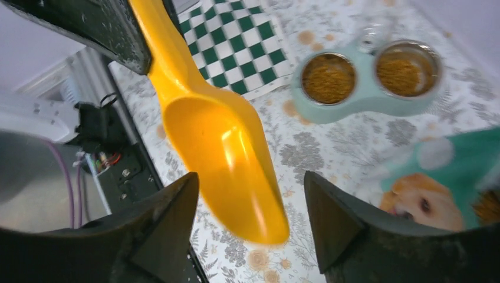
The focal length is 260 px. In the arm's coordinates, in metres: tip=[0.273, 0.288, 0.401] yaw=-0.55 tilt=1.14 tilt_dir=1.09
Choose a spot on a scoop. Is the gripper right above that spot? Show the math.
Scoop: at (214, 131)
Where the gripper would land: (252, 177)
Offset right in the picture ≈ -0.024 m
Offset up in the picture ≈ 0.030 m
Picture right, in the arm's axes = (cos(yaw), sin(yaw)) = (cos(-0.55), sin(-0.55)) = (0.853, -0.523)
Picture up, in the arm's axes = (-sin(yaw), cos(yaw)) = (0.523, 0.853)
Move = offset right * picture right + offset up * picture up = -0.024 * (0.853, -0.523) + 0.030 * (0.523, 0.853) = (-0.005, 0.038) m
Goal = tip + move = (0.273, 0.288) + (-0.005, 0.038) = (0.268, 0.326) m
Length of the move = sqrt((-0.005)^2 + 0.038^2) = 0.038 m
Lined up (within 0.02 m)? 0.038 >= 0.02, so no
